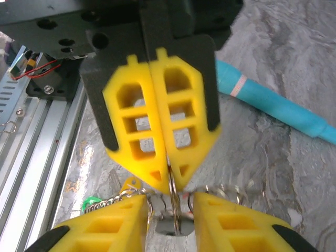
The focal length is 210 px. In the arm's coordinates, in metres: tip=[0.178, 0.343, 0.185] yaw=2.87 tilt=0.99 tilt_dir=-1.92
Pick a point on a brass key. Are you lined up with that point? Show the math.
Brass key: at (126, 185)
Spot straight below the gripper: (154, 231)
Offset right in the image ≈ -0.036 m
Offset up in the image ≈ 0.051 m
Image right, in the arm's axes = (cos(yaw), sin(yaw)) = (cos(2.87), sin(2.87)) = (-0.963, 0.268)
Image up, in the arm's axes = (-sin(yaw), cos(yaw)) = (-0.268, -0.963)
Move = offset right · image right + offset up · image up = -0.036 · (-0.963, 0.268) + 0.051 · (-0.268, -0.963) = (0.021, -0.059) m
Goal = tip + move = (0.178, 0.343) + (0.021, -0.059) = (0.199, 0.284) m
Length of the move = √(0.021² + (-0.059)²) = 0.063 m
Lined up (within 0.02 m)? 0.063 ≥ 0.02, so no
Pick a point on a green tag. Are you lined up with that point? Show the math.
Green tag: at (90, 201)
Spot straight below the gripper: (154, 231)
Offset right in the image ≈ -0.077 m
Offset up in the image ≈ 0.031 m
Image right, in the arm's axes = (cos(yaw), sin(yaw)) = (cos(2.87), sin(2.87)) = (-0.963, 0.268)
Image up, in the arm's axes = (-sin(yaw), cos(yaw)) = (-0.268, -0.963)
Move = offset right · image right + offset up · image up = -0.077 · (-0.963, 0.268) + 0.031 · (-0.268, -0.963) = (0.066, -0.050) m
Goal = tip + move = (0.178, 0.343) + (0.066, -0.050) = (0.244, 0.293) m
Length of the move = √(0.066² + (-0.050)²) = 0.083 m
Lined up (within 0.02 m)? 0.083 ≥ 0.02, so no
